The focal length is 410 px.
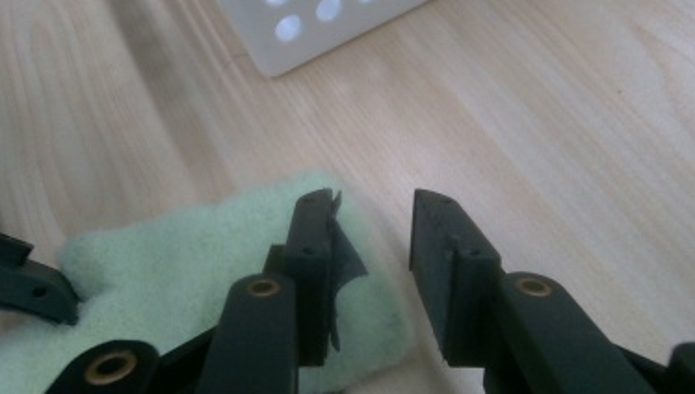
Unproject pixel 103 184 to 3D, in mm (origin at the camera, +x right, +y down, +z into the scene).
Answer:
(-89, -4, 143)

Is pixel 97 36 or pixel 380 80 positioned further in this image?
pixel 97 36

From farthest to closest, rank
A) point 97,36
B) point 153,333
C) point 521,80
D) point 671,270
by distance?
point 97,36 → point 521,80 → point 671,270 → point 153,333

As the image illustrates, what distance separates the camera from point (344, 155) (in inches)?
5.47

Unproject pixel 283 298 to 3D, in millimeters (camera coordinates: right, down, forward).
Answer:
(-10, 16, 63)

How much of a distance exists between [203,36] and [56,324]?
119mm

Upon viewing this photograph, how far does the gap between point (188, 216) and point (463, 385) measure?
9.6 cm

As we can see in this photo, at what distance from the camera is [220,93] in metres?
0.152

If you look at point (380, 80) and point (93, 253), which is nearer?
point (93, 253)

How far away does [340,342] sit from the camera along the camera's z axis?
0.110 metres

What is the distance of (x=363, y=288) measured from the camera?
0.113 m

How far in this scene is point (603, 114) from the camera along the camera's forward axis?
13.6 centimetres

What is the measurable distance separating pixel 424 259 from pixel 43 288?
0.341 ft

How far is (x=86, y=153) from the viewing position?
0.487ft

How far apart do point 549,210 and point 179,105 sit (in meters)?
0.135

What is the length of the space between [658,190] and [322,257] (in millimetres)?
114

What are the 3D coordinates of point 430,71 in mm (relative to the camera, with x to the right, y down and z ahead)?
(30, -46, 148)

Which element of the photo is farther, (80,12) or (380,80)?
(80,12)

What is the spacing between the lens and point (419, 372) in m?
0.113

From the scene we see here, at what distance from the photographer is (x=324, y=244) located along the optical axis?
7.5 cm

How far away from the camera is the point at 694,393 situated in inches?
2.11

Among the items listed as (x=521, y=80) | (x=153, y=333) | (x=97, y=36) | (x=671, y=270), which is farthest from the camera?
(x=97, y=36)

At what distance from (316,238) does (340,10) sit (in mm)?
92
